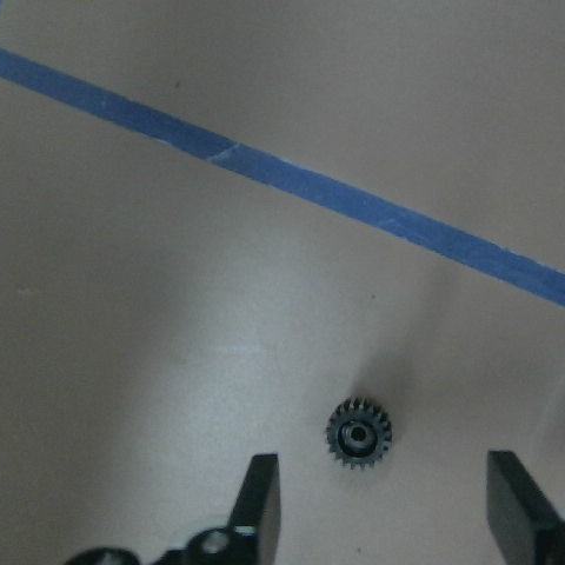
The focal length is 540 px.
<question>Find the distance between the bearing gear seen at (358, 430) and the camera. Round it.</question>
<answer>About 18 cm.</answer>
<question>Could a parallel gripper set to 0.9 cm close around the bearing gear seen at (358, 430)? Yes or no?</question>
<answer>No</answer>
